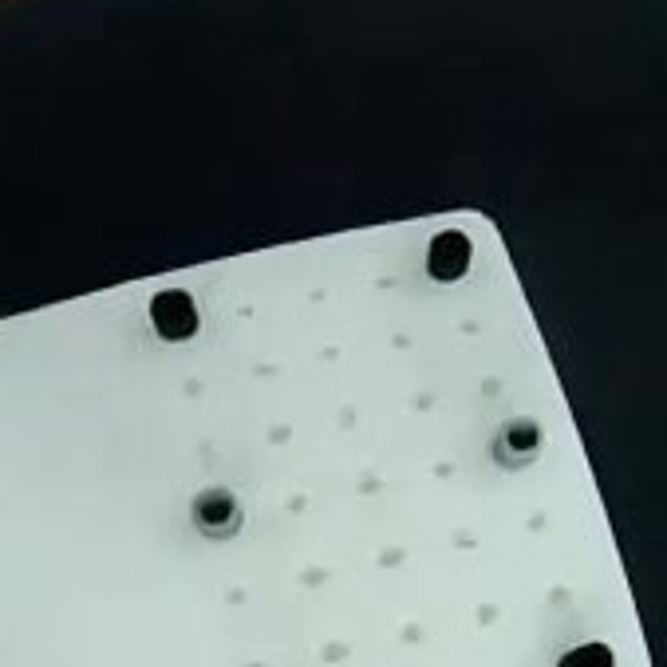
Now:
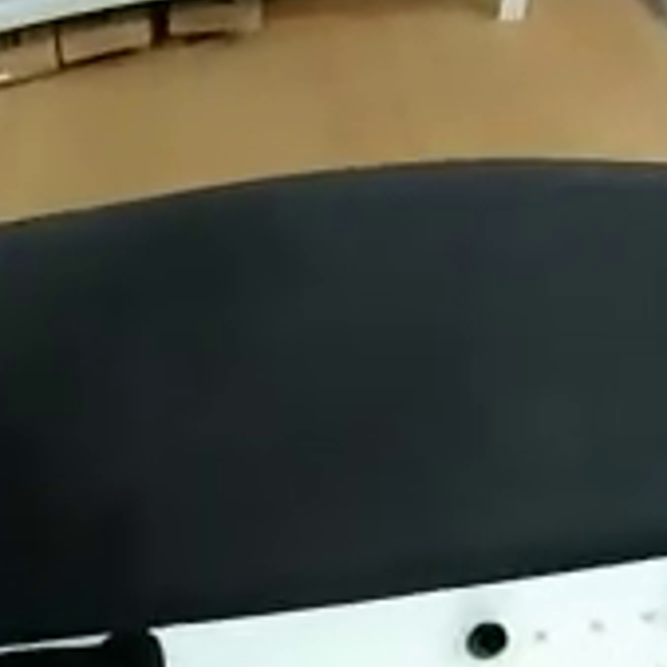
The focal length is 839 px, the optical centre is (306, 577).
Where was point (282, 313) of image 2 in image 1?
[5, 84]
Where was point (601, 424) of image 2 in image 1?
[327, 117]
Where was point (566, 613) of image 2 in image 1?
[277, 286]
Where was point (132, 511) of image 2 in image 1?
out of view
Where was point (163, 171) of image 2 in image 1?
hidden
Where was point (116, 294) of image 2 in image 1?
out of view
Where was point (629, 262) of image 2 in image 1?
out of view
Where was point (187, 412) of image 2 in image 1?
out of view
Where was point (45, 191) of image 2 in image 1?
out of view
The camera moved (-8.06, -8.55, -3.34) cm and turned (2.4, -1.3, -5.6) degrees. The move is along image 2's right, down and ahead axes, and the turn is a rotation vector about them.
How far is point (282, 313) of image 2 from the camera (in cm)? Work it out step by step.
In image 1: (5, 84)
Lens distortion: too large to triangulate
Depth by eye ~ 30.4 cm
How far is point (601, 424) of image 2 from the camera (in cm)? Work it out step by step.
In image 1: (327, 117)
Lens distortion: too large to triangulate
Depth by eye ~ 28.8 cm
